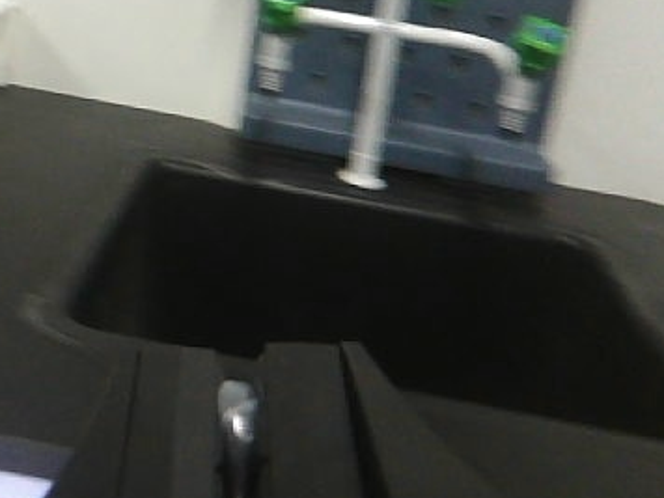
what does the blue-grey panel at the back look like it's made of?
it looks like it's made of plastic.
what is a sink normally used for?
washing things and draining water
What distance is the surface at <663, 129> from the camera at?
Approximately 48.3 inches
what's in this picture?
a blurry view of a black sink set in a dark countertop, with a white faucet that has green knobs and a blue-grey panel behind it.
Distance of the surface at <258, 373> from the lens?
Approximately 4.5 inches
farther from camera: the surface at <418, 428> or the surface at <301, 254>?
The surface at <301, 254>
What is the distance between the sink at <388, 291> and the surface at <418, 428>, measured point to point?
Approximately 37.4 inches
